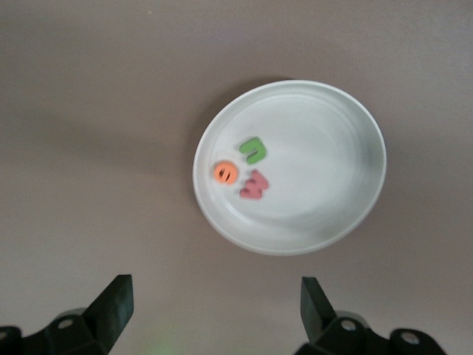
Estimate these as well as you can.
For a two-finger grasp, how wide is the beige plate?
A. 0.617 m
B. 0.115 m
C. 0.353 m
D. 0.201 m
D.
